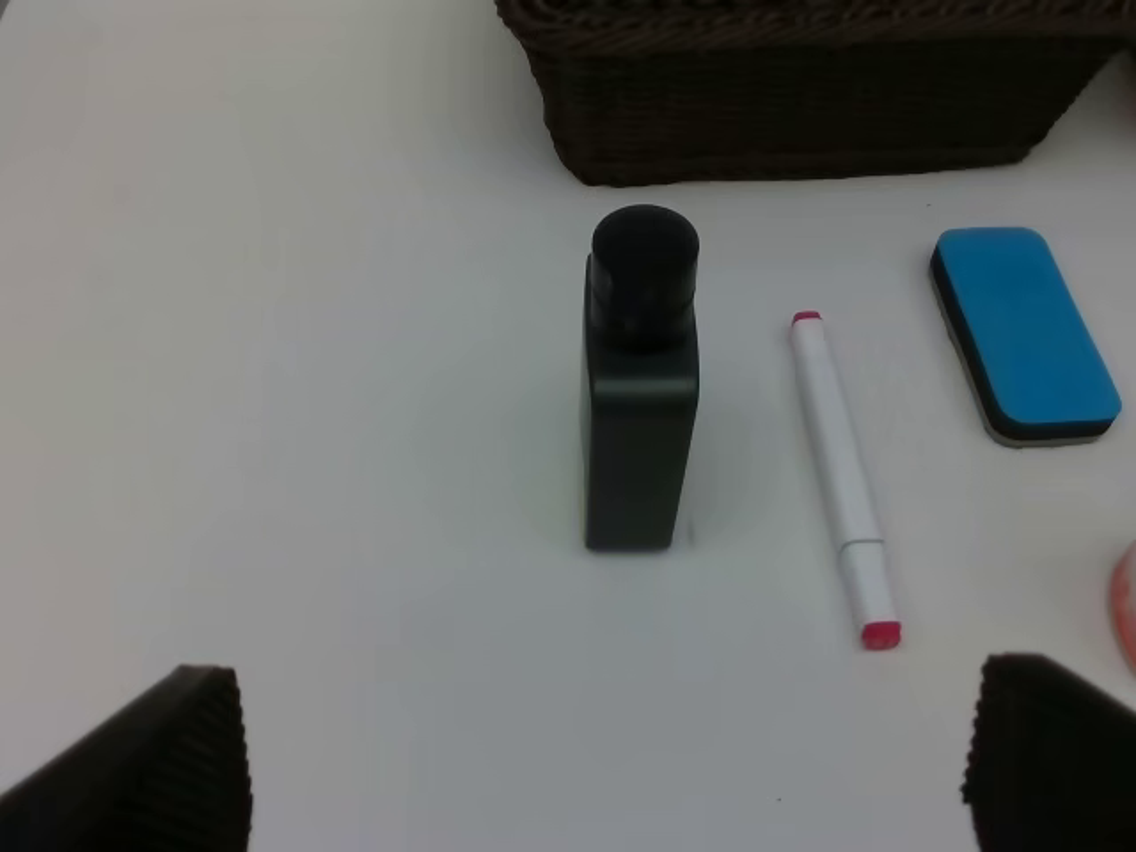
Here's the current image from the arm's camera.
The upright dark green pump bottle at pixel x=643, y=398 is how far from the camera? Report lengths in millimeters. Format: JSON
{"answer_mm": 332}

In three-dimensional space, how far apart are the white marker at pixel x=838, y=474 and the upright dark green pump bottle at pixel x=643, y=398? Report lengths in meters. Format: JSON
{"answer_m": 0.125}

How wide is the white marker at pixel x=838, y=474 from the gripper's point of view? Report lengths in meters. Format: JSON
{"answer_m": 0.017}

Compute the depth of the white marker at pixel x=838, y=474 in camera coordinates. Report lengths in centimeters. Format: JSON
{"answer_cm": 42.2}

